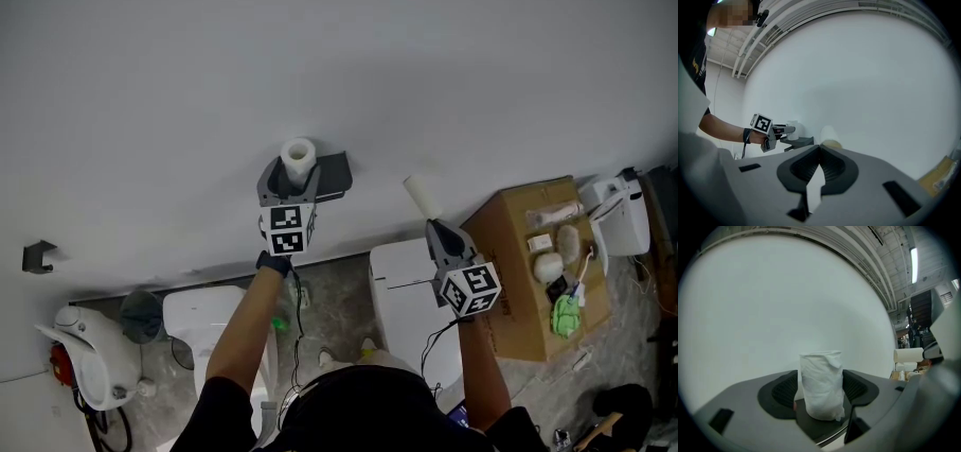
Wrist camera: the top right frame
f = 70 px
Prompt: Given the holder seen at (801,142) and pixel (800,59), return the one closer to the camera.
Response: The holder seen at (801,142).

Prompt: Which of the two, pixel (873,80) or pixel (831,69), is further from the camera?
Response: Pixel (831,69).

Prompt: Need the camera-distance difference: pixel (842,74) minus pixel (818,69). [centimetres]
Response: -5.5 cm.

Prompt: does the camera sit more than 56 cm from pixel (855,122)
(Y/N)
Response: N.

